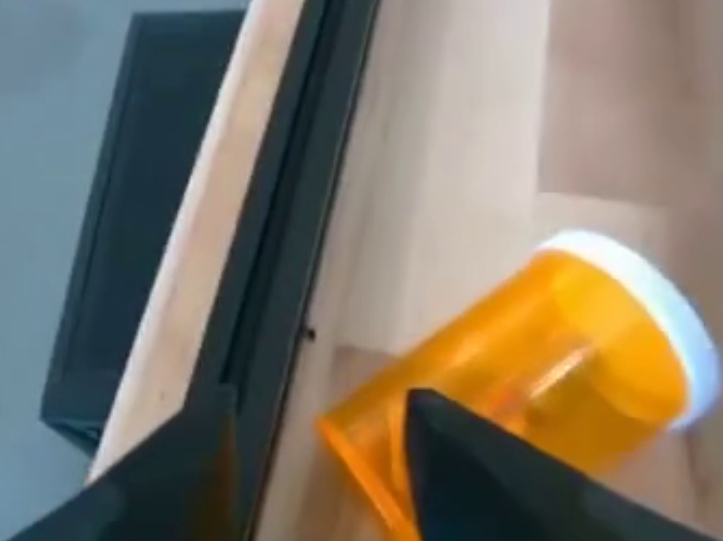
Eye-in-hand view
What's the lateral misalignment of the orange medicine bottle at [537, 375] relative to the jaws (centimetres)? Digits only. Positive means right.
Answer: +3.8
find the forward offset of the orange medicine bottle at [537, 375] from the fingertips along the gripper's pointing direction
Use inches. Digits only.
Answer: 0.5
